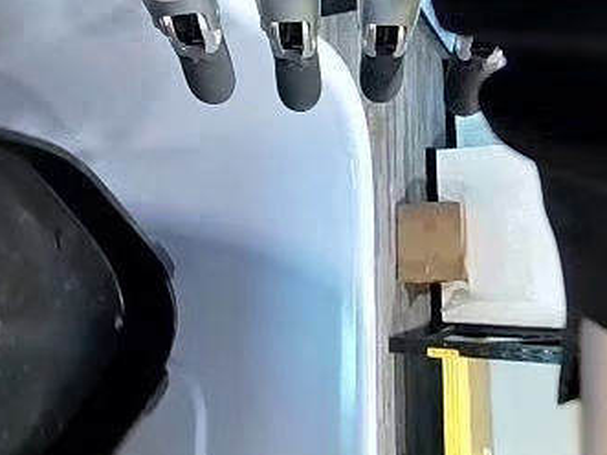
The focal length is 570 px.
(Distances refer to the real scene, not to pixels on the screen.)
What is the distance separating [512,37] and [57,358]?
163mm

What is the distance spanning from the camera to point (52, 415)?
0.17 metres

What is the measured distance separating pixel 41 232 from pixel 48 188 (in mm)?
13

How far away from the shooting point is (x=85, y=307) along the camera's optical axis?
188 mm

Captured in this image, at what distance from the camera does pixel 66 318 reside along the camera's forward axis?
0.598 feet

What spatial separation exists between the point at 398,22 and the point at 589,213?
0.09 metres

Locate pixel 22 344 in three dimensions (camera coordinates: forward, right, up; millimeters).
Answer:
(168, -79, -33)

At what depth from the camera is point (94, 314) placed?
0.19 meters

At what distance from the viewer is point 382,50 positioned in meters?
0.15

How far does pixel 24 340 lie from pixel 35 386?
0.01 metres

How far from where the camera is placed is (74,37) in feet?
0.69

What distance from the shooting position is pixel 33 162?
0.541 feet

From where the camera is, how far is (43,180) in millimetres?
170

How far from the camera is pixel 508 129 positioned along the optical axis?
6.8 centimetres

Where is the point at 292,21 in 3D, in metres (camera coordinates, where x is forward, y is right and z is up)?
(0.138, -0.003, 0.050)

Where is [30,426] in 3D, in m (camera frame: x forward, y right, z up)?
(0.169, -0.078, -0.057)
